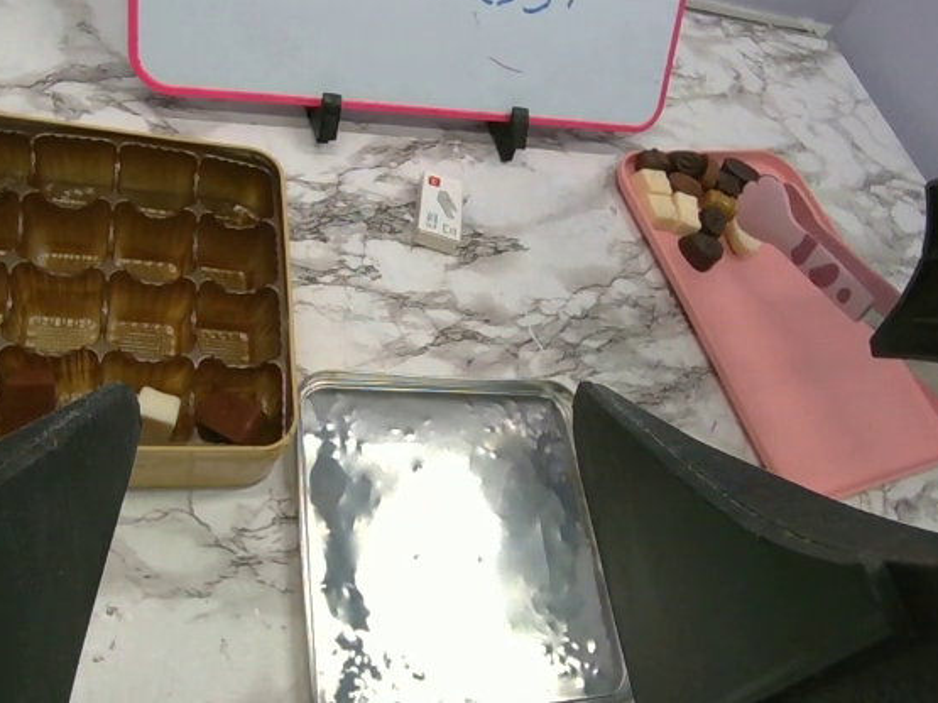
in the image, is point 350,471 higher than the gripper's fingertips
No.
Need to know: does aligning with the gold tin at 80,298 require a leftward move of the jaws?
Yes
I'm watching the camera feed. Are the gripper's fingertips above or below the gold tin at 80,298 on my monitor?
Below.
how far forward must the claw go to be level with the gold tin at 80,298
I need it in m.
0.162 m forward.
